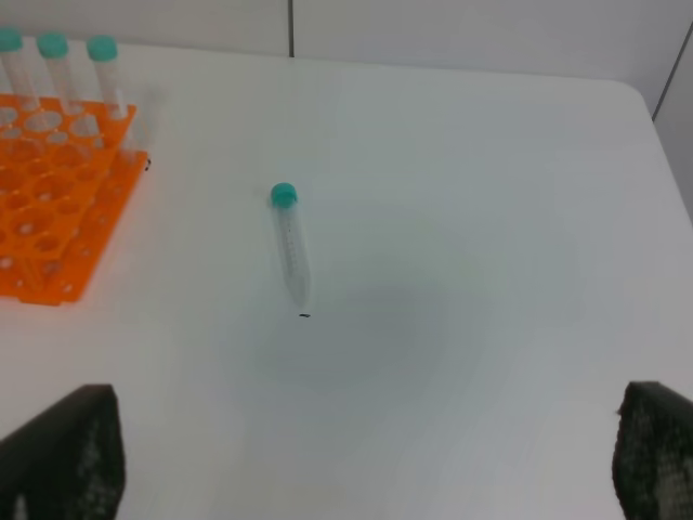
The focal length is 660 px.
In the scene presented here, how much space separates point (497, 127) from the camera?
2.111 ft

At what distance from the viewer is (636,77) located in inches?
27.74

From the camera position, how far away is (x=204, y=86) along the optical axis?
66.8 cm

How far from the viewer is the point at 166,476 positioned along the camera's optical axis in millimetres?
393

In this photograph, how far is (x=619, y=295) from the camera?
50.4cm

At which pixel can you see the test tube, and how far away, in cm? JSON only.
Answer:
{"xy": [290, 245], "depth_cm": 52.4}

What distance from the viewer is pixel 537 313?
489 mm

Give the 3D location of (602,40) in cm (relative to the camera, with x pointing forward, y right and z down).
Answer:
(67.7, 25.8, -22.4)

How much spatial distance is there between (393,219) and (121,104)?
24.5 centimetres

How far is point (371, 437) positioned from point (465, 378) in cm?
7.8

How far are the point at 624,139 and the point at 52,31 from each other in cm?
60.2

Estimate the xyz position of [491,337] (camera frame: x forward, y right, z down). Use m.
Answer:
(0.472, 0.102, 0.055)

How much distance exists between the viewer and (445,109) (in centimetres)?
65.9

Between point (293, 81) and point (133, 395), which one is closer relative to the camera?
point (133, 395)

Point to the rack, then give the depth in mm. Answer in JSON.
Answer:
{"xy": [53, 218], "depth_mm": 463}

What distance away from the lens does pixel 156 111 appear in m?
0.636

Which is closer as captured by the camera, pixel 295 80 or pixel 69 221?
pixel 69 221

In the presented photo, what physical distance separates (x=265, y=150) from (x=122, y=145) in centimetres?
12.3
